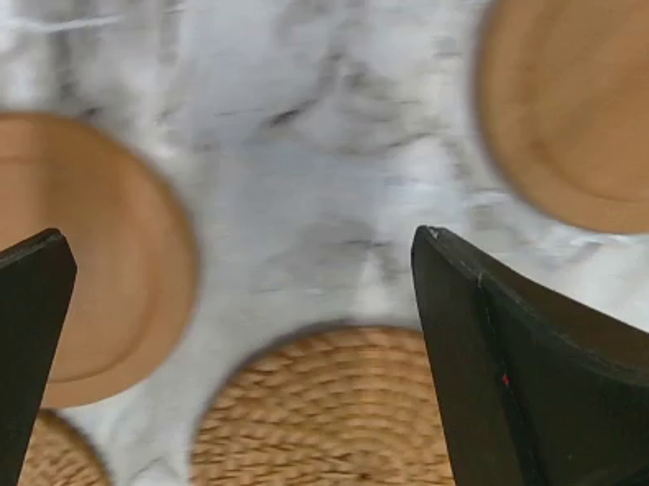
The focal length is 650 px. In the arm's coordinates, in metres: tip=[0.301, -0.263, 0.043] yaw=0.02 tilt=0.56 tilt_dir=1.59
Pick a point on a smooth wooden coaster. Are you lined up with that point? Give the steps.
Smooth wooden coaster: at (636, 64)
Going straight down, the gripper lands at: (244, 200)
Error right in the picture ≈ 0.098 m
Error up in the picture ≈ 0.038 m
Picture right, in the arm's axes = (cos(yaw), sin(yaw)) = (cos(0.02), sin(0.02)) = (1.000, 0.020)
Picture up, in the arm's axes = (-sin(yaw), cos(yaw)) = (-0.020, 1.000)
Move = error right * picture right + error up * picture up = 0.098 * (1.000, 0.020) + 0.038 * (-0.020, 1.000) = (0.097, 0.040) m
New position = tip + move = (0.301, -0.263) + (0.097, 0.040) = (0.398, -0.223) m
Distance to move = sqrt(0.097^2 + 0.040^2) = 0.105 m
Lined up (within 0.02 m)? 0.105 >= 0.02, so no
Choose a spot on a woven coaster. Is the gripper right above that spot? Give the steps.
Woven coaster: at (319, 450)
Going straight down, the gripper lands at: (244, 200)
Error right in the picture ≈ 0.022 m
Error up in the picture ≈ -0.082 m
Picture right, in the arm's axes = (cos(yaw), sin(yaw)) = (cos(0.02), sin(0.02)) = (1.000, 0.020)
Picture up, in the arm's axes = (-sin(yaw), cos(yaw)) = (-0.020, 1.000)
Move = error right * picture right + error up * picture up = 0.022 * (1.000, 0.020) + (-0.082) * (-0.020, 1.000) = (0.024, -0.082) m
New position = tip + move = (0.301, -0.263) + (0.024, -0.082) = (0.325, -0.345) m
Distance to move = sqrt(0.024^2 + (-0.082)^2) = 0.085 m
Lined up (within 0.02 m)? 0.085 >= 0.02, so no
